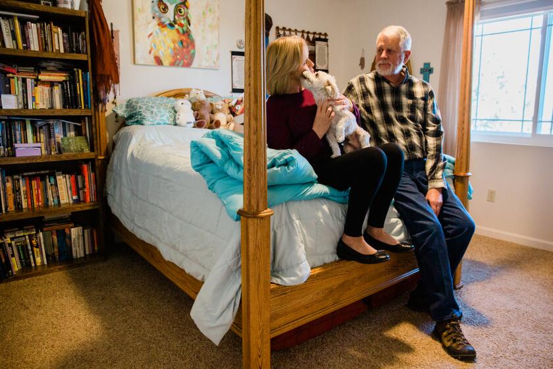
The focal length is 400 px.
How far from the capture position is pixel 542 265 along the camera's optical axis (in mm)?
2623

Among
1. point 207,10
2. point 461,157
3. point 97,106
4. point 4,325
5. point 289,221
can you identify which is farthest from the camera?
point 207,10

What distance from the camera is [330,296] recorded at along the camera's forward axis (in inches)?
62.7

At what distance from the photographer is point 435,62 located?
11.6 ft

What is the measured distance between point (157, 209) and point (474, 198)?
2594mm

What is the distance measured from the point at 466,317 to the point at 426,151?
840 mm

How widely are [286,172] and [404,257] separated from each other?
2.80 ft

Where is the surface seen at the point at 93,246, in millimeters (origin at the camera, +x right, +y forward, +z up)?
(-1236, 2701, -421)

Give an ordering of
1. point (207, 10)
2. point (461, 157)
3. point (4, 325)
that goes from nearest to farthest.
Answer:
point (4, 325), point (461, 157), point (207, 10)

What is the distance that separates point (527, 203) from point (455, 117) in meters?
0.86

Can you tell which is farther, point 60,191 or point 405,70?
point 60,191

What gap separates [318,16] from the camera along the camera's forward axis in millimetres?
4094

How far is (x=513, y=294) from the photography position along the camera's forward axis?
7.22 feet

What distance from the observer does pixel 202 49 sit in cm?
327

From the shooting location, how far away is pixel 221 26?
3.37 metres

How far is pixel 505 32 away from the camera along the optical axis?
3188 millimetres

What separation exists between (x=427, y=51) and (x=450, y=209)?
217cm

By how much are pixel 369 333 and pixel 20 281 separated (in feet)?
6.51

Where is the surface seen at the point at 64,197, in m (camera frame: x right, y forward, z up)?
(-1.36, 2.56, -0.08)

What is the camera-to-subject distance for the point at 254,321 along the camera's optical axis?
1296 millimetres

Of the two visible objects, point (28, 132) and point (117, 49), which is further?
point (117, 49)

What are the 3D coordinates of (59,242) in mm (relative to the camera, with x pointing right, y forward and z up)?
(-1394, 2564, -374)
